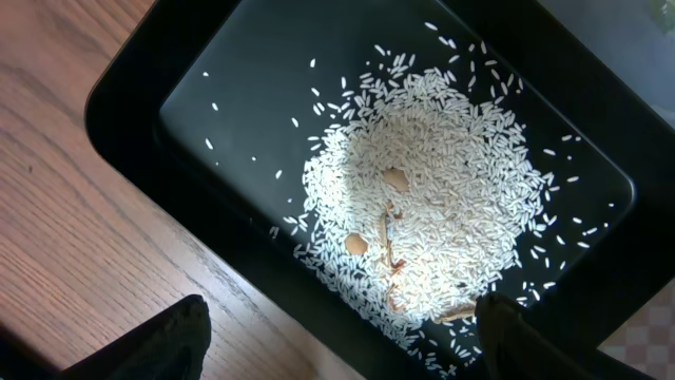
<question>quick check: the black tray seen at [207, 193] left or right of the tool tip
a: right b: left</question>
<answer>b: left</answer>
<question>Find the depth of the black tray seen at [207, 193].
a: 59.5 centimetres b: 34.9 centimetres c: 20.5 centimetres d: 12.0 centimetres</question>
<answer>c: 20.5 centimetres</answer>
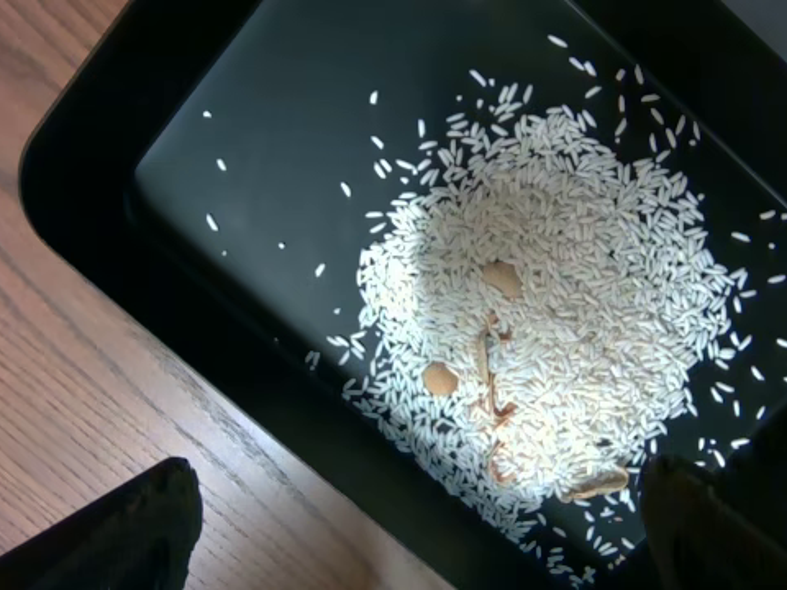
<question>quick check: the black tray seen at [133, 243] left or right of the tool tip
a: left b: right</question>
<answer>a: left</answer>
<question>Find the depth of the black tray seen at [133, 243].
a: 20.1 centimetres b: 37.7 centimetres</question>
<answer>a: 20.1 centimetres</answer>
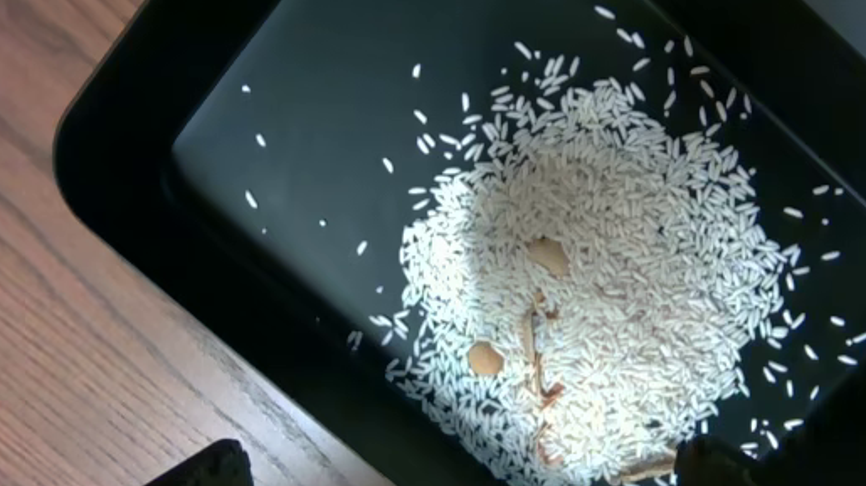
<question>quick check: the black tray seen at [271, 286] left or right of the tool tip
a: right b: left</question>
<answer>b: left</answer>
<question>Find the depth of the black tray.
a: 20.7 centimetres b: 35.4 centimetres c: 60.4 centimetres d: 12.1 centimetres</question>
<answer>a: 20.7 centimetres</answer>
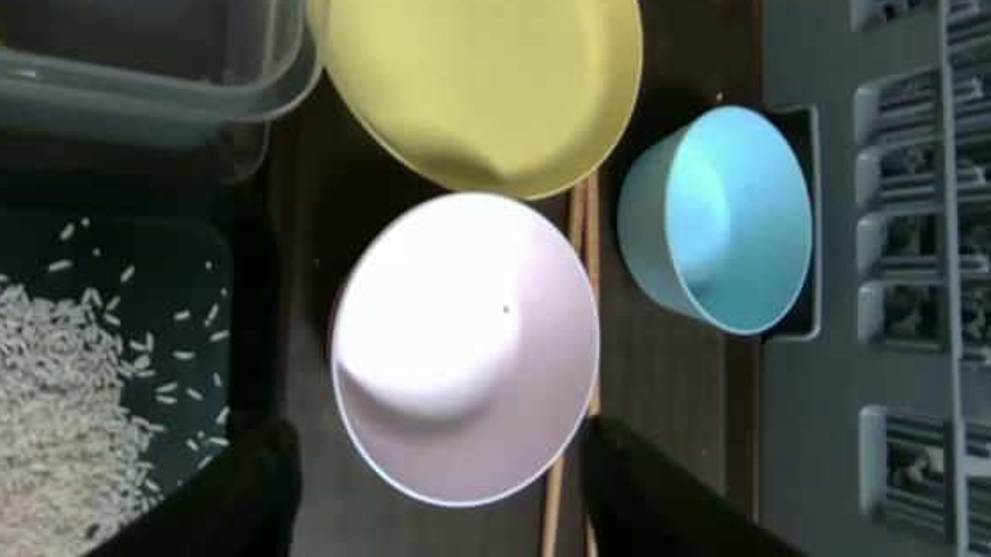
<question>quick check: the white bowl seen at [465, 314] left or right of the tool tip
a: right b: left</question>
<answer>a: right</answer>
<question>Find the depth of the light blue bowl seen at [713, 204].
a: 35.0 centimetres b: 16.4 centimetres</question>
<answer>a: 35.0 centimetres</answer>
